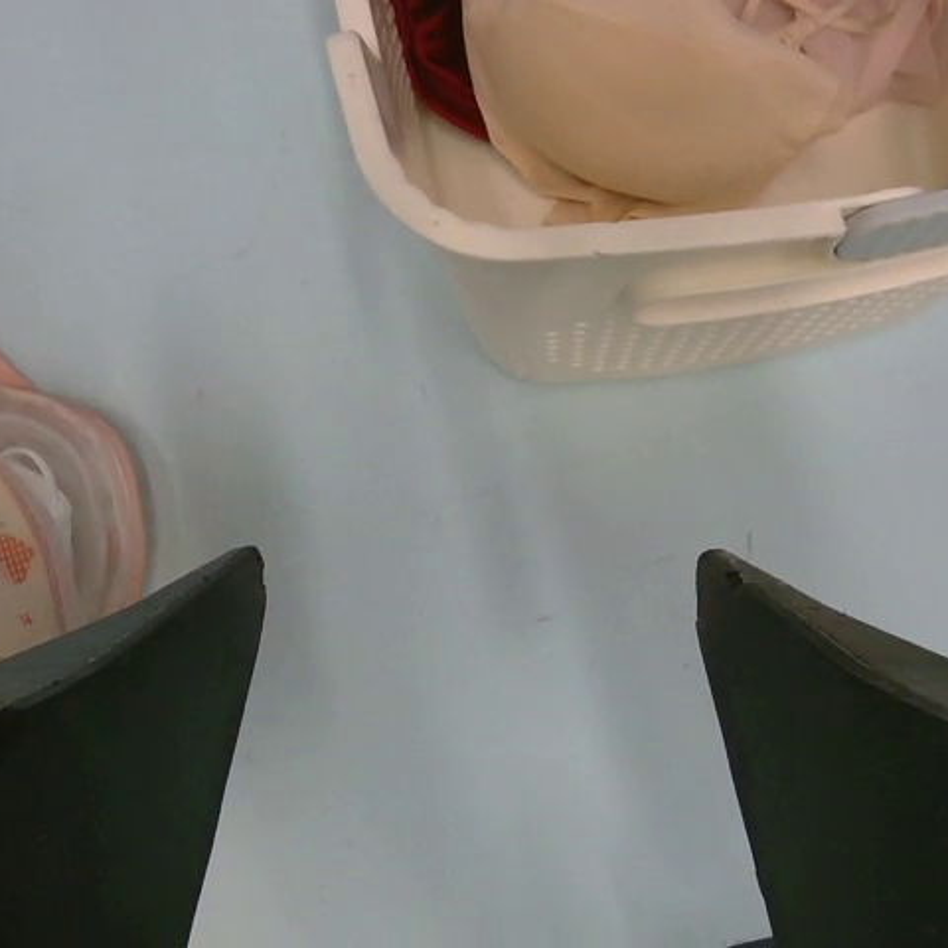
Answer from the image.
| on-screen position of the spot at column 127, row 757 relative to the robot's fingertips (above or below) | below |
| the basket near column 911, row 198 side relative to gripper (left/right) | right |
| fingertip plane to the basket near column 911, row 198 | 9 centimeters |
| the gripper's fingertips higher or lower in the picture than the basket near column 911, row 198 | lower |
